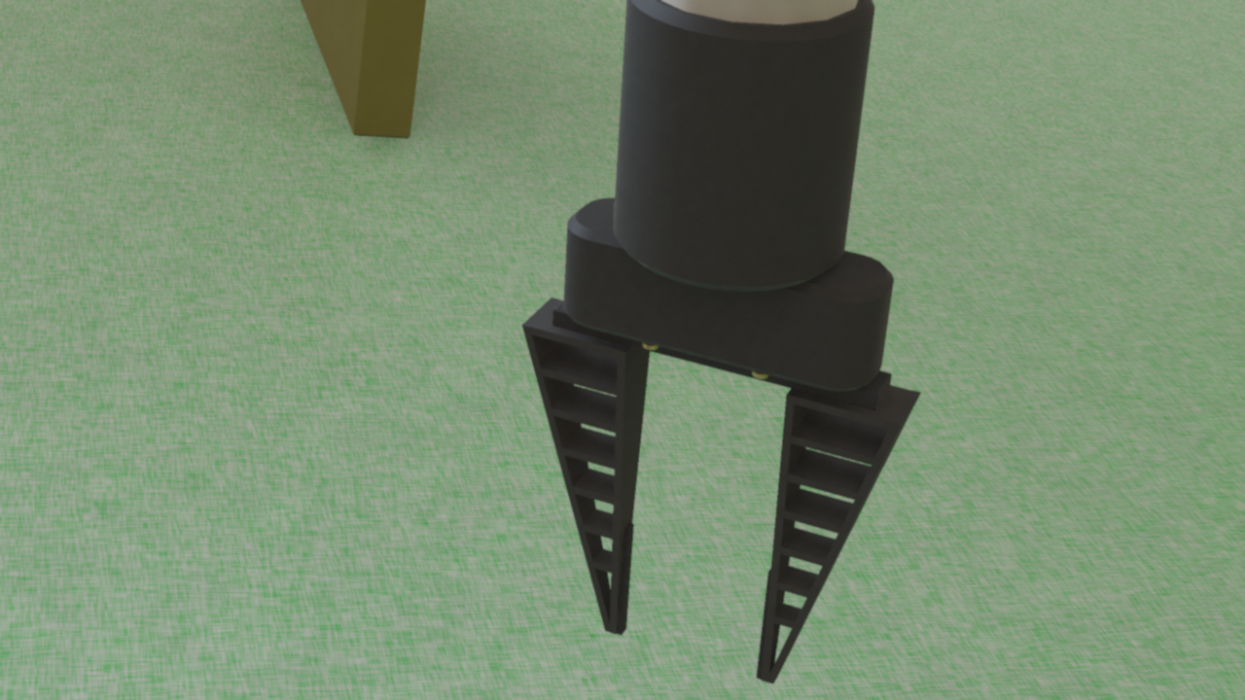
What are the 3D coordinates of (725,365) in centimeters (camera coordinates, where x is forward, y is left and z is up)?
(55.6, -3.0, -0.4)

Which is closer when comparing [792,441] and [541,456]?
[792,441]

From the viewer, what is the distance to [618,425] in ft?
1.90

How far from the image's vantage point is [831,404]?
0.54 meters

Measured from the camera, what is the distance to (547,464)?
91.26 inches

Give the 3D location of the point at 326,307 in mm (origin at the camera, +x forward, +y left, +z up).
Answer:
(2603, 401, 57)

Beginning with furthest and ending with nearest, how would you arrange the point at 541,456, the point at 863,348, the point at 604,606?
1. the point at 541,456
2. the point at 604,606
3. the point at 863,348

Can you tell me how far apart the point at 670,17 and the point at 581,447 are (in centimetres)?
15.7

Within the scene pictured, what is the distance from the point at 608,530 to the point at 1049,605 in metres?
1.70

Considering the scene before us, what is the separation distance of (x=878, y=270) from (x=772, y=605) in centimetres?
11.7

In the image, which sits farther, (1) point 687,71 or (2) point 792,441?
(2) point 792,441

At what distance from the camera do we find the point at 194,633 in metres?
1.91

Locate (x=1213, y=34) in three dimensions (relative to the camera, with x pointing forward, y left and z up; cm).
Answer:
(474.5, -145.8, 77.9)

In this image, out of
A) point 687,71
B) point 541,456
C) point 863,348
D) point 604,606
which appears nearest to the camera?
point 687,71

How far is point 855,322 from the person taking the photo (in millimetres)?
526

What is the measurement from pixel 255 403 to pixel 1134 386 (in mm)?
1274

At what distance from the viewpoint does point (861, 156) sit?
3.51 metres

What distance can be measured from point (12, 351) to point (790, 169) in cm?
201.8

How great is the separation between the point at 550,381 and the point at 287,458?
66.64 inches

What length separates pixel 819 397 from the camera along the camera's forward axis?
0.55 metres

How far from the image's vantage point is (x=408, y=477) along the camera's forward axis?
2.24m

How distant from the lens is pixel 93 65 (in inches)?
129.75
